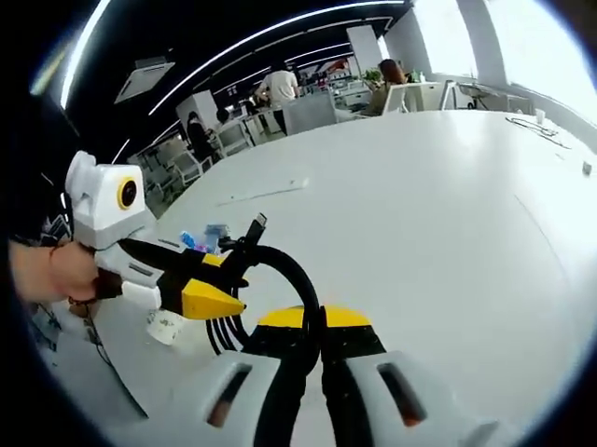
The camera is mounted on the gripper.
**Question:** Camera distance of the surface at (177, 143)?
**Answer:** approx. 4526 millimeters

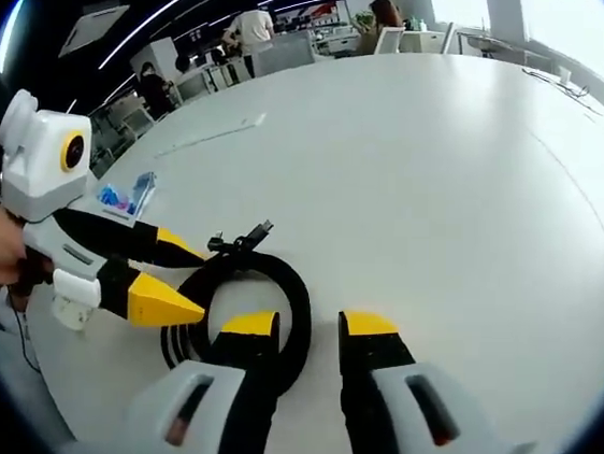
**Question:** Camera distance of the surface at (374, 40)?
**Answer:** approx. 1199 millimeters

